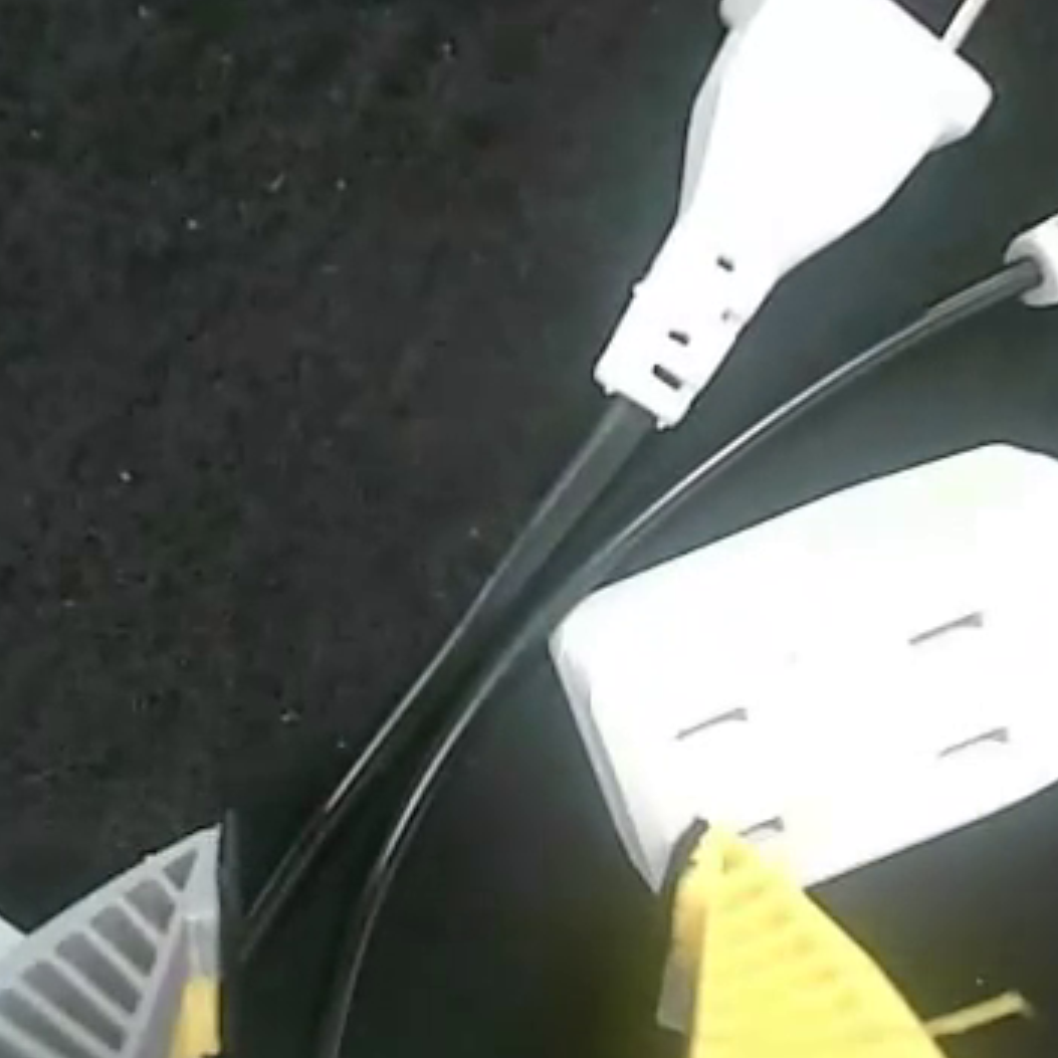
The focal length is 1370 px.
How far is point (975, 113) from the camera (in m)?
0.118
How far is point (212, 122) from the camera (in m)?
0.118
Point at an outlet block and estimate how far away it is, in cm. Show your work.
Pixel: (866, 664)
Edge pixels: (825, 498), (954, 830)
Size in pixels = √((954 - 825)² + (830 - 498)²) = 356 px
Real size ≈ 3.2 cm
Depth = focal length × real size / size in pixels = 1370 × 3.2 / 356 = 12.3 cm
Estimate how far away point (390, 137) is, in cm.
12.0
